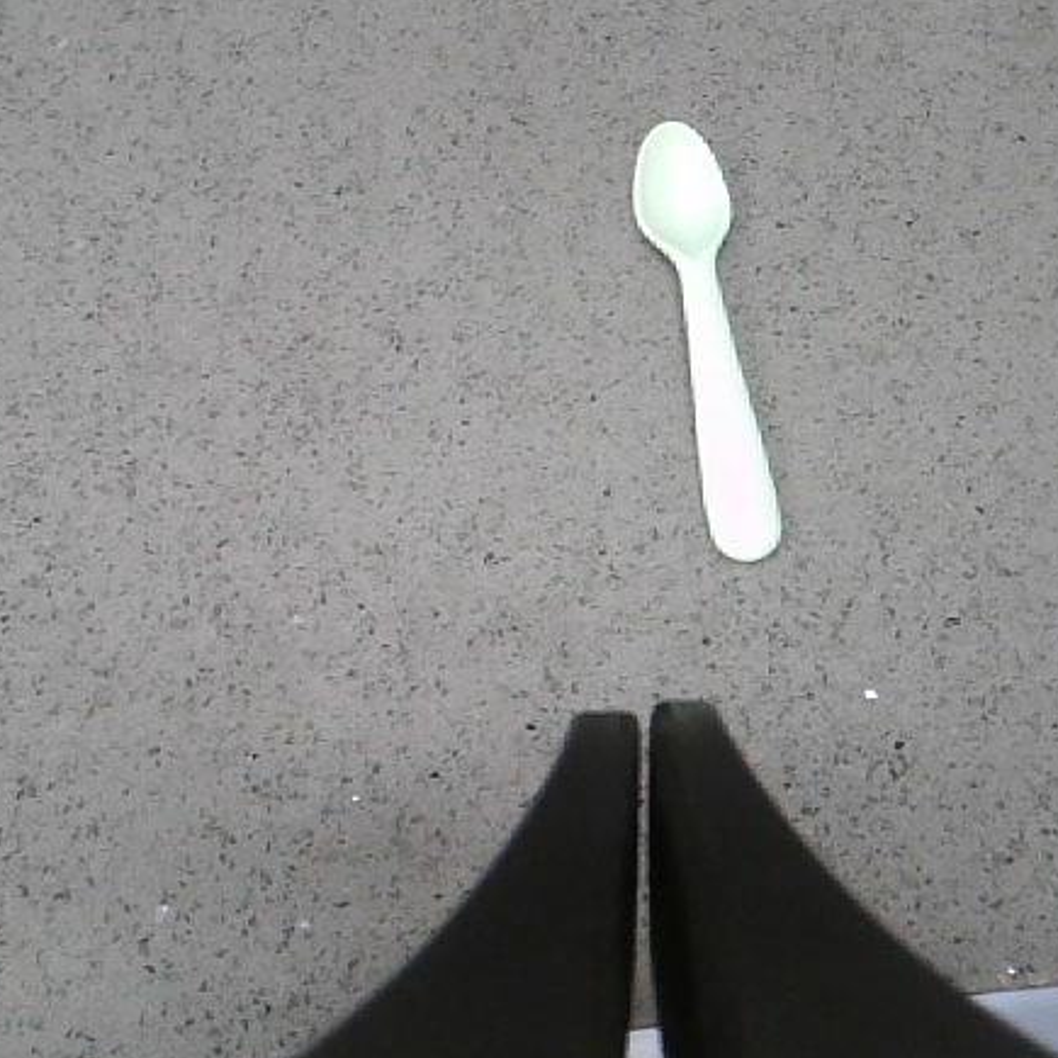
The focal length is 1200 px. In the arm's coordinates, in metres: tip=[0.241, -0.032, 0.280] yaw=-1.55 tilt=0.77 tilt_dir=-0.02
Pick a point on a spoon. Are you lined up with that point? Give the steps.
Spoon: pixel (711, 373)
Spot straight below the gripper: (588, 906)
Offset right in the picture ~ 0.034 m
Offset up in the picture ~ 0.155 m
Picture right, in the arm's axes = (cos(yaw), sin(yaw)) = (cos(-1.55), sin(-1.55)) = (0.021, -1.000)
Picture up, in the arm's axes = (-sin(yaw), cos(yaw)) = (1.000, 0.021)
Move = offset right * picture right + offset up * picture up = 0.034 * (0.021, -1.000) + 0.155 * (1.000, 0.021) = (0.156, -0.031) m
New position = tip + move = (0.241, -0.032) + (0.156, -0.031) = (0.397, -0.063) m
Length of the move = sqrt(0.156**2 + (-0.031)**2) = 0.159 m
Lined up (within 0.02 m)? 0.159 >= 0.02, so no
